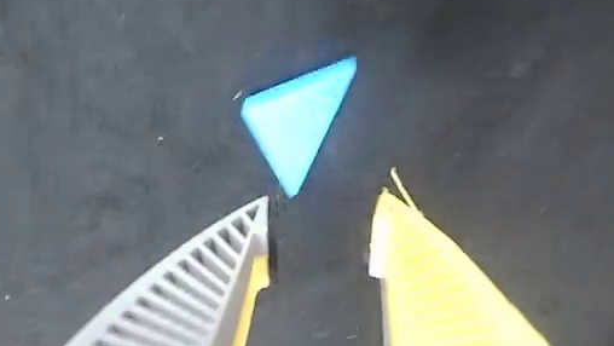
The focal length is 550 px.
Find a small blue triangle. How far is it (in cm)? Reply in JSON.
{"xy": [289, 117], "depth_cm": 15.4}
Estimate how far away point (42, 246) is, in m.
0.181
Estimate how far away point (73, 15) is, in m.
0.138
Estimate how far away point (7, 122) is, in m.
0.153
